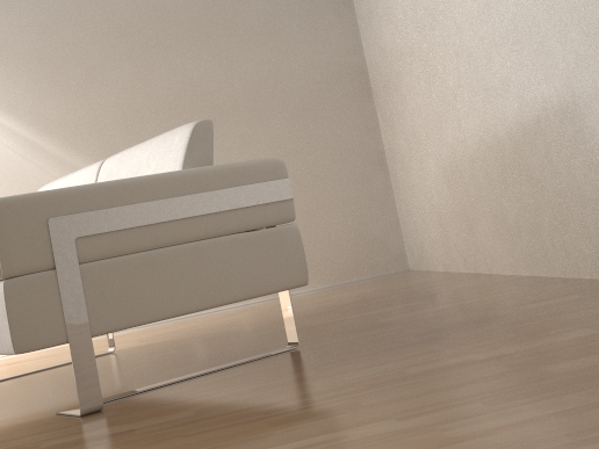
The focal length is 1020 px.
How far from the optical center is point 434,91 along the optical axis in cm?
464

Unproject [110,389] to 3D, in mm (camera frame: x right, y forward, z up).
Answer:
(-555, 3072, -480)

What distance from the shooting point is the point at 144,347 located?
4272 millimetres

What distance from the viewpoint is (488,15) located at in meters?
3.78

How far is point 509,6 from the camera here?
3.56 metres

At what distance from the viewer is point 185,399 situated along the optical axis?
8.35 feet

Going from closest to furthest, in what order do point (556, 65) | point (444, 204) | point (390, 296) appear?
point (556, 65)
point (390, 296)
point (444, 204)

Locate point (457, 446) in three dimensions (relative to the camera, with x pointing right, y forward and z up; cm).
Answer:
(23, 152, -32)

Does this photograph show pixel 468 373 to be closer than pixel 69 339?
Yes

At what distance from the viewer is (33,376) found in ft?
13.1

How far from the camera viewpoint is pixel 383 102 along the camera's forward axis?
18.4 ft

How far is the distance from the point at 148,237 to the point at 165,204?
10 cm

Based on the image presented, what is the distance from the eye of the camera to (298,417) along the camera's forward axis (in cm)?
200

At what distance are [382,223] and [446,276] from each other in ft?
3.55

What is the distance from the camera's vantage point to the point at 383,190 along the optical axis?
580cm

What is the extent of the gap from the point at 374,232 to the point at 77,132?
1746 mm

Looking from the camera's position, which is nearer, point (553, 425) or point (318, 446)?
point (553, 425)

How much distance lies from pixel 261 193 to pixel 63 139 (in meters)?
2.88

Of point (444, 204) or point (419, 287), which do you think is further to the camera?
point (444, 204)

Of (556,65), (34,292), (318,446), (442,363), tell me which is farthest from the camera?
(556,65)

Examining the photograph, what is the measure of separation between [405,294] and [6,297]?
2.09 m

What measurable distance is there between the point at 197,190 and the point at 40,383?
1.22 meters

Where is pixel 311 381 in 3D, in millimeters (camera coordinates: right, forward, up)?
(29, 2424, -361)
